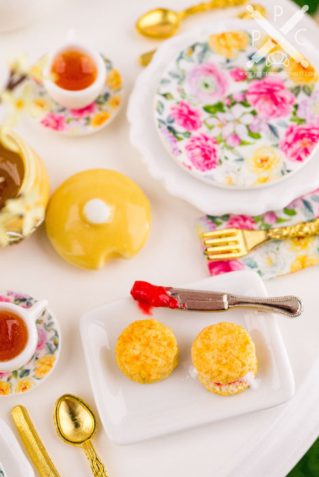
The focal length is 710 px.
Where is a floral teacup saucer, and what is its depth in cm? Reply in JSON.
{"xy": [83, 114], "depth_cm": 9.8}
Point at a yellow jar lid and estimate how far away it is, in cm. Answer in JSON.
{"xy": [97, 218], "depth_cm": 8.9}
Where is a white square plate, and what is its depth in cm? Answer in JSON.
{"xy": [180, 386], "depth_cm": 8.5}
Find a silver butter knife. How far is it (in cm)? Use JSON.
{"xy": [210, 300], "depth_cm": 8.6}
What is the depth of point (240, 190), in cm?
9.3
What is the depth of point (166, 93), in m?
0.096
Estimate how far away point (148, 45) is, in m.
0.104
